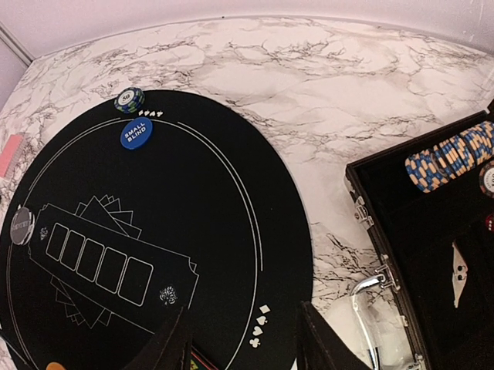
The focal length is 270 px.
- What forward advance puts the fingertips level with the blue small-blind disc (millimetres)? Roughly is fine. Answer in JSON.
- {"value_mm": 259}
- From the wrist camera, does the blue small-blind disc show up left or right of the gripper? Answer in JSON.
- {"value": "left"}
